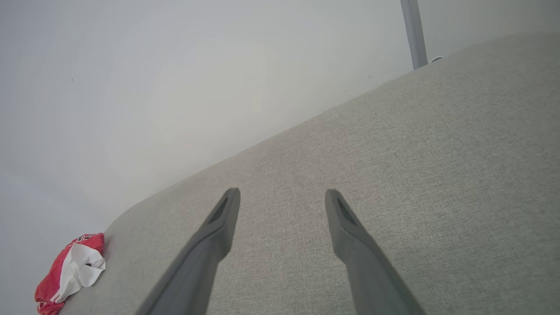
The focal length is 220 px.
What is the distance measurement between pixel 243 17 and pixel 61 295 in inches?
26.60

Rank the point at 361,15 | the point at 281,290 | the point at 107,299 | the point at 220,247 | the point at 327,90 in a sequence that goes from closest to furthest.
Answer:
the point at 220,247 < the point at 281,290 < the point at 107,299 < the point at 361,15 < the point at 327,90

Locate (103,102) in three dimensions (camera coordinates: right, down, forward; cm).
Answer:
(-48.5, -15.0, 58.6)

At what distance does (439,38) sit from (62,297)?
1.019 metres

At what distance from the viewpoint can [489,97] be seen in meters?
0.236

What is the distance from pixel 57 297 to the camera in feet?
1.305

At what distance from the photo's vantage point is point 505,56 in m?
0.279

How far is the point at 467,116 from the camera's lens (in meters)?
0.230

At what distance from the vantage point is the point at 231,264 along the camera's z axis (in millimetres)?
246

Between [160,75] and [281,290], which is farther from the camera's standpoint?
[160,75]

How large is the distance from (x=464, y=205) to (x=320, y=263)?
0.128m

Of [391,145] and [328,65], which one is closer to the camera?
[391,145]

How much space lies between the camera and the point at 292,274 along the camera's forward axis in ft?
0.663

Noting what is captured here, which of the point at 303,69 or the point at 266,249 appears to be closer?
the point at 266,249

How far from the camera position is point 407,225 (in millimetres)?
181

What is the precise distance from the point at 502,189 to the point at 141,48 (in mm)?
672

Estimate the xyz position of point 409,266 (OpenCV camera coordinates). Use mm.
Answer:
(98, 82, 161)

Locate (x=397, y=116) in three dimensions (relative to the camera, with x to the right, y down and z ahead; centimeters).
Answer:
(15.7, -5.4, 28.6)

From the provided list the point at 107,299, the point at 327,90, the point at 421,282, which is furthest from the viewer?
the point at 327,90

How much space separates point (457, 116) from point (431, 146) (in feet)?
0.176

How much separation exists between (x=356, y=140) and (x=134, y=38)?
548 millimetres

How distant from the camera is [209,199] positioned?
371 millimetres

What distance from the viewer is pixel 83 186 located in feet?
2.563
